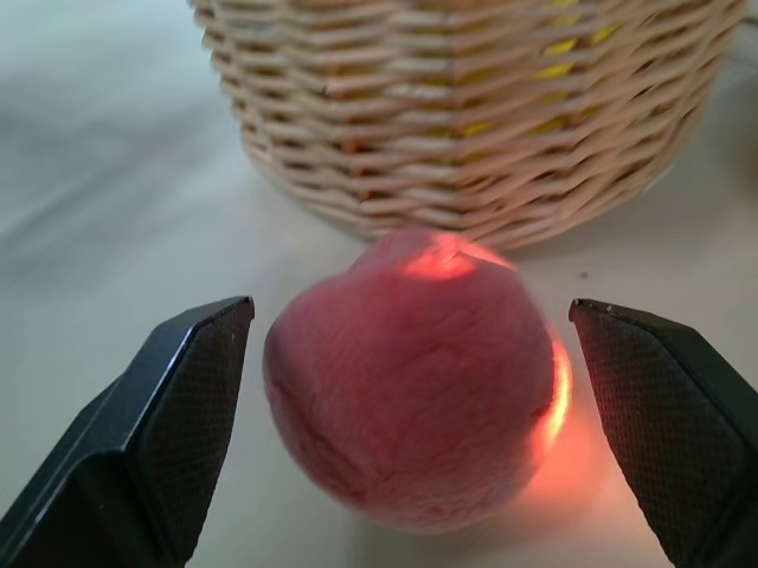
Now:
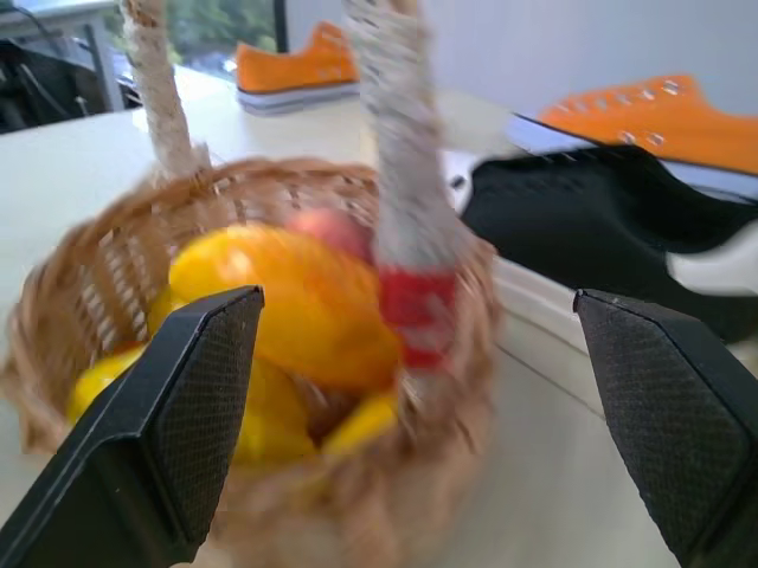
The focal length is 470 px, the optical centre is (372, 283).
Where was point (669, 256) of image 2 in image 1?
out of view
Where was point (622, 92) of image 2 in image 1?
out of view
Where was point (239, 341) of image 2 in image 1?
on the gripper
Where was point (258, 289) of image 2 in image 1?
on the gripper
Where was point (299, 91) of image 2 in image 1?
out of view
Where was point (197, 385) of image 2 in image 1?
on the gripper
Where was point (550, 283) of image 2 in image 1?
out of view
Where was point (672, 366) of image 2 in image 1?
on the gripper
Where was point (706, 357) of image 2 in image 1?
on the gripper
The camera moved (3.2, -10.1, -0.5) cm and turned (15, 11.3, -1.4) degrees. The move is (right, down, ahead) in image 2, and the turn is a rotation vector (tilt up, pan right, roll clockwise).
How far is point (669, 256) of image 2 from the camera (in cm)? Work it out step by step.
In image 1: out of view, so can't triangulate
Depth by eye ≈ 22.9 cm
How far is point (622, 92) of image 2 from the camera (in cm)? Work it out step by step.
In image 1: out of view, so can't triangulate
Depth by eye ≈ 41.5 cm
